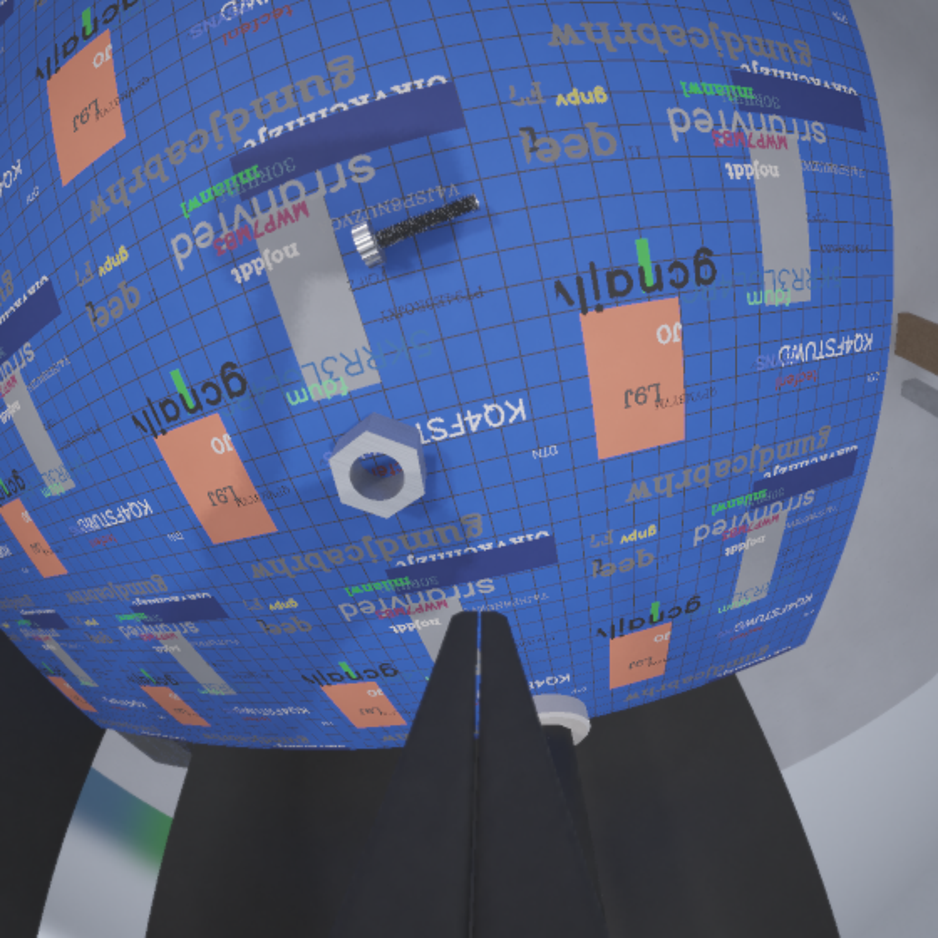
Operator: Quick sanity check: is the nut closer than 200 millimeters to the end effector tips? Return a boolean.
Robot: True
Operator: left or right of the gripper, the spot at (438, 9)?
Robot: Left
Operator: how far is the hand from the bolt at the finger tips
Robot: Roughly 133 millimeters
Operator: How far do the arm's fingertips sit from the spot at (312, 570)?
Robot: Roughly 165 millimeters
Operator: Is the spot at (290, 499) on the gripper's right or left side?
Robot: Left
Operator: Estimate the camera's range to the spot at (438, 9).
Robot: Roughly 107 millimeters
